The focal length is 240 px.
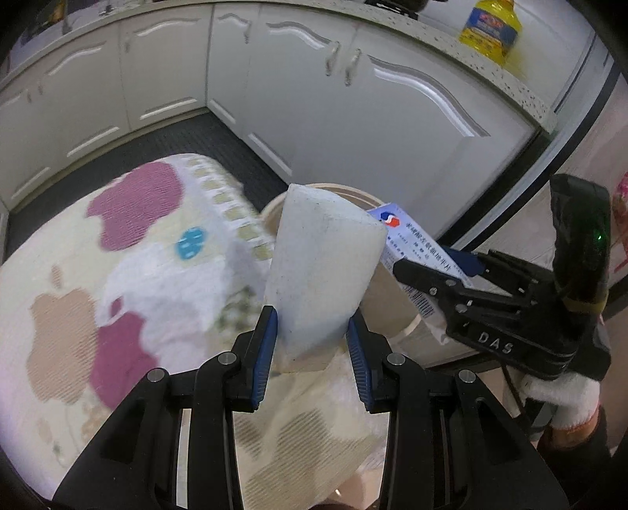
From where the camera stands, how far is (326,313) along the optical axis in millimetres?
103

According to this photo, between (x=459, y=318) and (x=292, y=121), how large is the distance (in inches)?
31.02

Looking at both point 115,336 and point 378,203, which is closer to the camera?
point 115,336

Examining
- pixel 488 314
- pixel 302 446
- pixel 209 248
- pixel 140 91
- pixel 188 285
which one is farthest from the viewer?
pixel 140 91

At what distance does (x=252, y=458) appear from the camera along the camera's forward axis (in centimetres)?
12.9

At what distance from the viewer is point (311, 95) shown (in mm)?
591

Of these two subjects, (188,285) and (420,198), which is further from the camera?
(420,198)

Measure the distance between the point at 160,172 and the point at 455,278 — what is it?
322mm

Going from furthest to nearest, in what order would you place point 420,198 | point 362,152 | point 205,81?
point 205,81 > point 362,152 > point 420,198

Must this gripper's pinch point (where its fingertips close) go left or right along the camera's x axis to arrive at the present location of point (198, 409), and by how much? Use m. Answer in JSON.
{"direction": "left", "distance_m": 0.030}

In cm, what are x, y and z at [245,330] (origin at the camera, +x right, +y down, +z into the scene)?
(-5.2, 5.8, 18.1)

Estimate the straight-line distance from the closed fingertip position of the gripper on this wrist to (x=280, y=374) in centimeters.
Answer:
7.2

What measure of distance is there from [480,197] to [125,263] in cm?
58.9

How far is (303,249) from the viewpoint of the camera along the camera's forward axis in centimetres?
10.3

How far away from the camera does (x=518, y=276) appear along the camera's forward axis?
0.14 metres

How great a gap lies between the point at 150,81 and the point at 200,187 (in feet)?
3.80

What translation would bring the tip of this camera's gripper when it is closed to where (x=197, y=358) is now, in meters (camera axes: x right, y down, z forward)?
(-0.087, 0.044, 0.030)

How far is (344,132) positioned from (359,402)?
2.038ft

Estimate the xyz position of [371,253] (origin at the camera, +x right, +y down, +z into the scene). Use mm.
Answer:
(24, -2, 95)

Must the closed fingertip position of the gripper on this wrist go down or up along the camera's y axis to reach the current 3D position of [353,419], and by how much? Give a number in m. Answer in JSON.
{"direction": "down", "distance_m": 0.096}

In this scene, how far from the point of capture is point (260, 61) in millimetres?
648

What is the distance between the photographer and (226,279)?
0.651ft

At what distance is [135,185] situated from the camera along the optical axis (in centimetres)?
22.4

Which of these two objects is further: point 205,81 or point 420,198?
point 205,81

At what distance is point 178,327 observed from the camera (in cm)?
16.8

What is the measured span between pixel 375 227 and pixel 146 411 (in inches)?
4.02

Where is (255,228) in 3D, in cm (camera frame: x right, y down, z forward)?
(-5.4, -2.9, 23.2)
